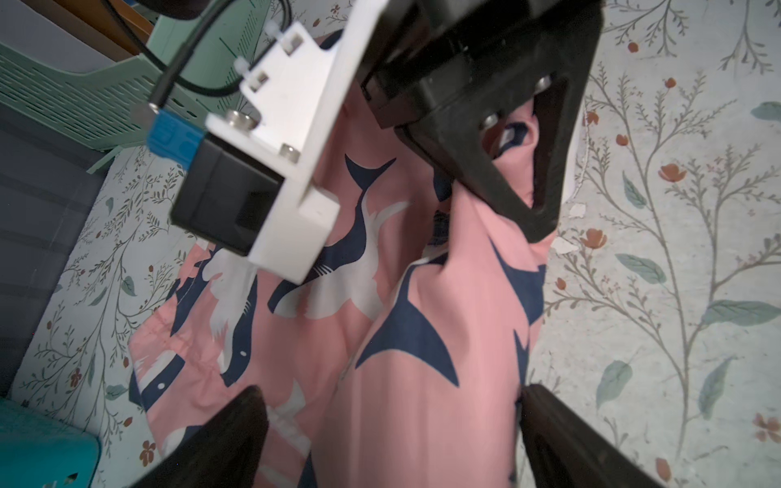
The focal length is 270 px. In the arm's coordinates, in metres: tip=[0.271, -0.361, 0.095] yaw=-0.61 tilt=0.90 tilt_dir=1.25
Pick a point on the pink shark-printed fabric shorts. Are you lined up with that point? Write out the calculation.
Pink shark-printed fabric shorts: at (437, 344)
Where the gripper would land, going straight down: (436, 381)
Error right in the picture: about 0.019 m
Error up in the picture: about 0.015 m
Picture right, in the arm's axes = (cos(yaw), sin(yaw)) = (cos(-0.61), sin(-0.61)) = (0.820, -0.573)
Picture up, in the arm's axes = (-sin(yaw), cos(yaw)) = (0.573, 0.820)
Move = error right * picture right + error up * picture up = 0.019 * (0.820, -0.573) + 0.015 * (0.573, 0.820) = (0.024, 0.001) m
Target = tip + move = (0.271, -0.361) + (0.024, 0.001) = (0.295, -0.360) m
Distance to move = sqrt(0.024^2 + 0.001^2) = 0.024 m
Lined up (within 0.02 m)? 0.024 >= 0.02, so no
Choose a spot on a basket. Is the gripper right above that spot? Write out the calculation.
Basket: at (82, 104)
Where the gripper would land, going straight down: (436, 381)
Error right in the picture: about -0.356 m
Error up in the picture: about 0.254 m
Picture right, in the arm's axes = (cos(yaw), sin(yaw)) = (cos(-0.61), sin(-0.61)) = (0.820, -0.573)
Picture up, in the arm's axes = (-sin(yaw), cos(yaw)) = (0.573, 0.820)
Move = error right * picture right + error up * picture up = -0.356 * (0.820, -0.573) + 0.254 * (0.573, 0.820) = (-0.146, 0.412) m
Target = tip + move = (0.271, -0.361) + (-0.146, 0.412) = (0.125, 0.051) m
Distance to move = sqrt((-0.146)^2 + 0.412^2) = 0.437 m
Lined up (within 0.02 m)? 0.437 >= 0.02, so no
